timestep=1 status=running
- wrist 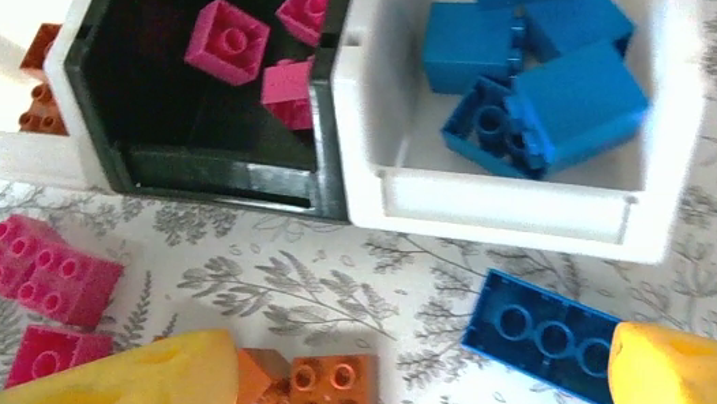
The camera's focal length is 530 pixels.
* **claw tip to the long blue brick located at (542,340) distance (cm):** 12.1
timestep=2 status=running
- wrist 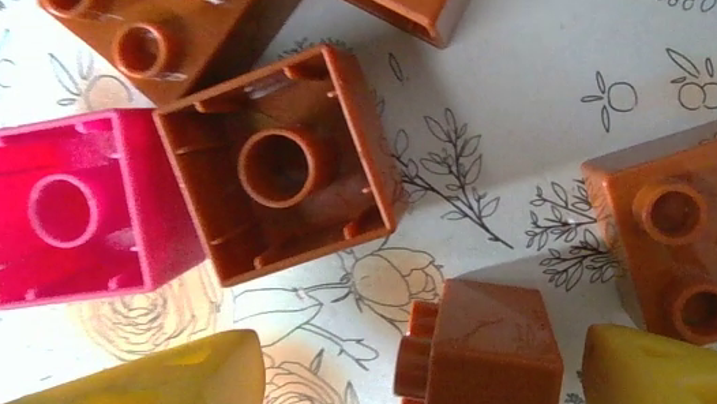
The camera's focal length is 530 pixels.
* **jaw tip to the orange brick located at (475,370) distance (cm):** 1.9
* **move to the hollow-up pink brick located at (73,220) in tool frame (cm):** 6.4 to the left, 1.9 up, 1.3 forward
